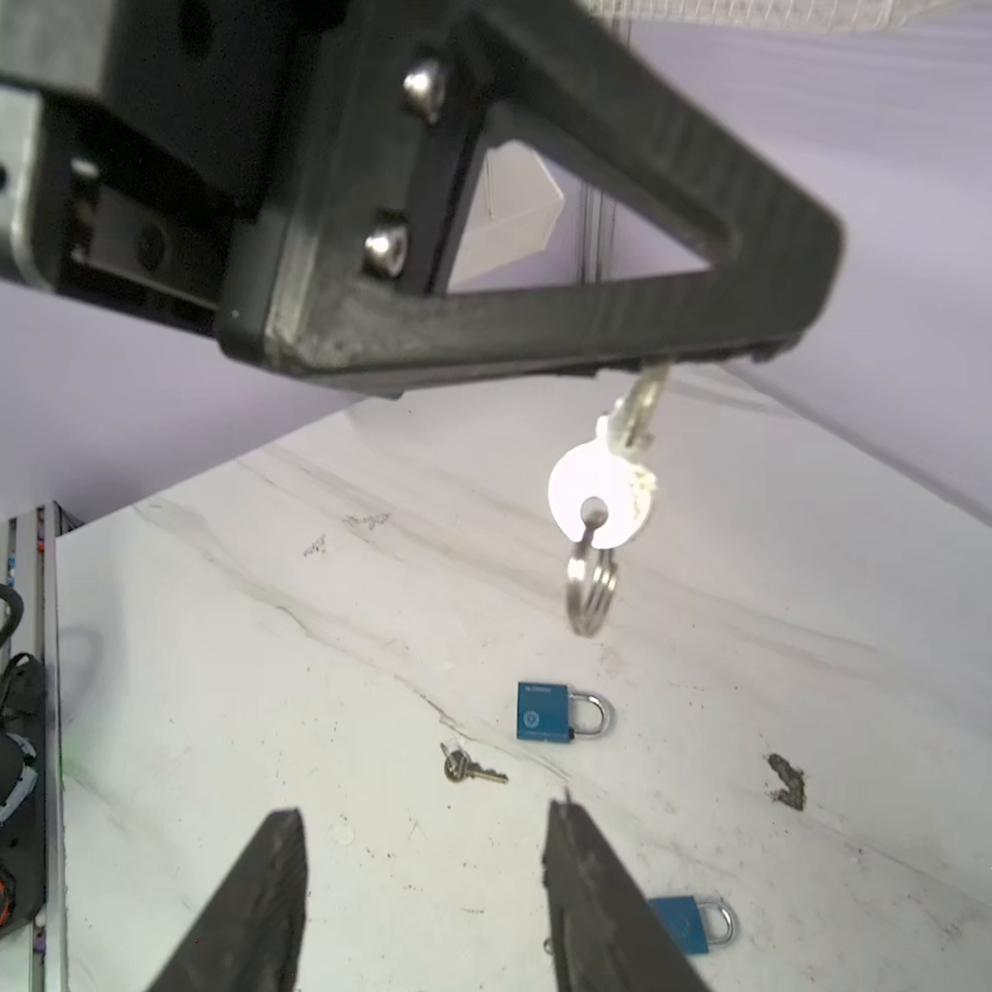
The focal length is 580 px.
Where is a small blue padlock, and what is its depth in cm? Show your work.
Position in the image: (544, 699)
Edge pixels: (517, 711), (611, 716)
Apparent span = sqrt((611 - 517)**2 + (716 - 711)**2) = 94 px
Actual span ~ 6.7 cm
Depth = focal length * actual span / apparent span = 580 * 6.7 / 94 = 41.3 cm
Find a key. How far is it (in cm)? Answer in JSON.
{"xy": [601, 486], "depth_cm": 9.7}
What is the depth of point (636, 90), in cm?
8.2
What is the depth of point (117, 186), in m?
0.076
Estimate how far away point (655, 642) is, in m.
0.434
